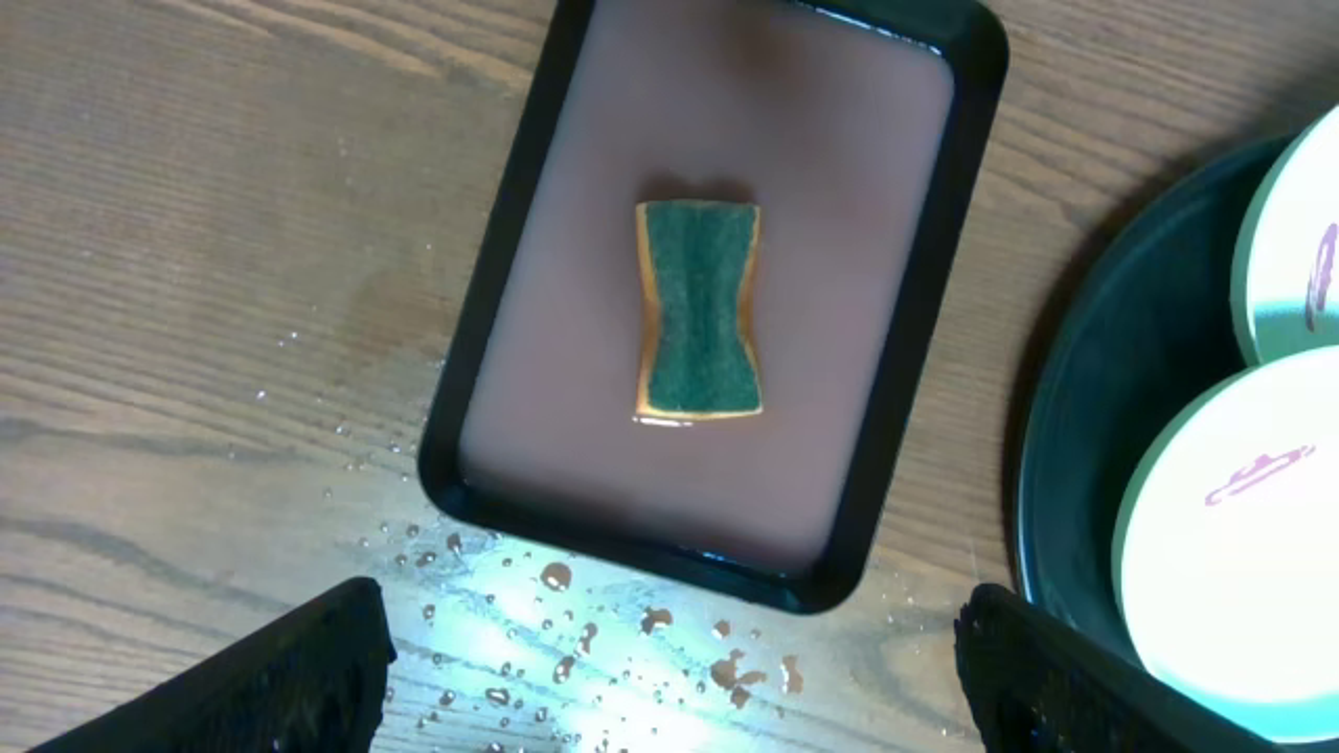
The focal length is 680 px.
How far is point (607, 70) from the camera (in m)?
0.309
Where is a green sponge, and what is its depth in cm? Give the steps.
Pixel: (699, 385)
Edges: (698, 201), (698, 419)
Span in the image = 419 - 201 = 218 px
Actual span ~ 9.2 cm
Depth = focal length * actual span / span in the image = 680 * 9.2 / 218 = 28.7 cm
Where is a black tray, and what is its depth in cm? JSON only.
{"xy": [973, 51], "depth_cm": 31.6}
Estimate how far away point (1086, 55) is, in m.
0.331
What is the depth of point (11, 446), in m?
0.292
